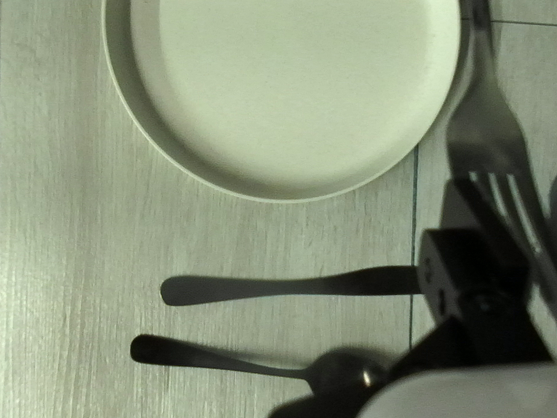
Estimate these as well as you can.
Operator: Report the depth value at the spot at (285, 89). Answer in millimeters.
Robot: 461 mm or so.
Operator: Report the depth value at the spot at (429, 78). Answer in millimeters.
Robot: 464 mm or so.
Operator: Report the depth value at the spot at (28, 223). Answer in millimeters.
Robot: 441 mm or so.
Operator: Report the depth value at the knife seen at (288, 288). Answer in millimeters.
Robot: 461 mm or so.
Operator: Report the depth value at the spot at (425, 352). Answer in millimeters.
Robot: 113 mm or so.
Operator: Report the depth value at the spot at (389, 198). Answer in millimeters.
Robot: 471 mm or so.
